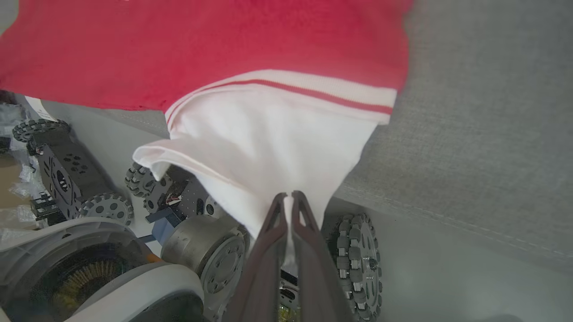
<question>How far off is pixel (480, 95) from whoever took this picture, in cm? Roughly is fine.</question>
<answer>9 cm</answer>
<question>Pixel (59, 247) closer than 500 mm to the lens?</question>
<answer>Yes</answer>
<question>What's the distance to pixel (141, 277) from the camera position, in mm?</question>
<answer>265 mm</answer>
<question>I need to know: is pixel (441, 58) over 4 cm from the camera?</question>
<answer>Yes</answer>
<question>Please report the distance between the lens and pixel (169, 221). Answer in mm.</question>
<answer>734 mm</answer>
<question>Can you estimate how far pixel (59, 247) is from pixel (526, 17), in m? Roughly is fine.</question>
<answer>0.49 m</answer>
